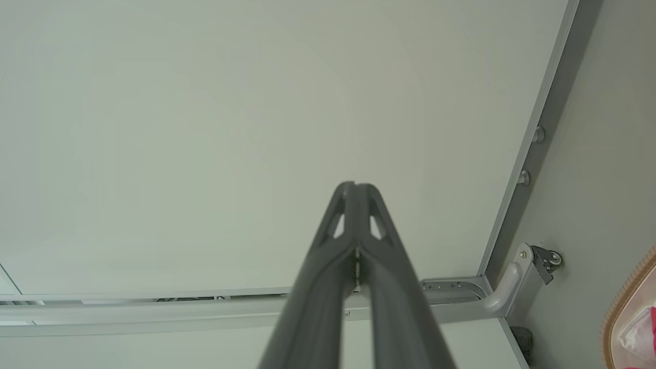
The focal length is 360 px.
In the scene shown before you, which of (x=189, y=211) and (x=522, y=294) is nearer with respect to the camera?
(x=189, y=211)

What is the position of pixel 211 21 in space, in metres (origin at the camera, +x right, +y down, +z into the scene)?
(-0.183, -0.257, 0.547)

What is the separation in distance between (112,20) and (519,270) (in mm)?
878

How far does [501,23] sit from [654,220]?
0.384 m

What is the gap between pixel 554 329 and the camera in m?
0.738

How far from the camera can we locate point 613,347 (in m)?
0.412

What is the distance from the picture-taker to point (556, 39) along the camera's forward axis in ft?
1.890

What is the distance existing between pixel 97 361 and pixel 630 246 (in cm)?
99.1

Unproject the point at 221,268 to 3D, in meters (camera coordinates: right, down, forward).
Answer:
(-0.249, 0.200, 0.860)

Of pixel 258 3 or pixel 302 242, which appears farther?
pixel 302 242

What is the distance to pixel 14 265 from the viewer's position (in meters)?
0.812

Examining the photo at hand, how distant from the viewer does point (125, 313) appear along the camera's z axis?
0.803 m

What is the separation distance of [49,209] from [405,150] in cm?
72.9

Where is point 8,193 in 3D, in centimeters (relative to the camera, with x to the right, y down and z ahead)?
(-61.8, 1.7, 69.1)

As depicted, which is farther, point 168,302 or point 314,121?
point 168,302

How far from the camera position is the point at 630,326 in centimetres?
40.1

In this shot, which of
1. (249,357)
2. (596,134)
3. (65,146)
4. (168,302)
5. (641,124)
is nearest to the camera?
(641,124)

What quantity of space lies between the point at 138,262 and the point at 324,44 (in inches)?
25.64

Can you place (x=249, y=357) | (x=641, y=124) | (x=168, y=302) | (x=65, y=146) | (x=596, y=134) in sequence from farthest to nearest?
(x=168, y=302) > (x=249, y=357) > (x=65, y=146) > (x=596, y=134) > (x=641, y=124)

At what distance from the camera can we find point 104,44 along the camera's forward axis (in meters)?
0.552

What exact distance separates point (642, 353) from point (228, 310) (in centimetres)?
73.9

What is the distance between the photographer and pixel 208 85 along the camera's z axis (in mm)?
605

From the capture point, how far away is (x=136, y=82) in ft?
1.934
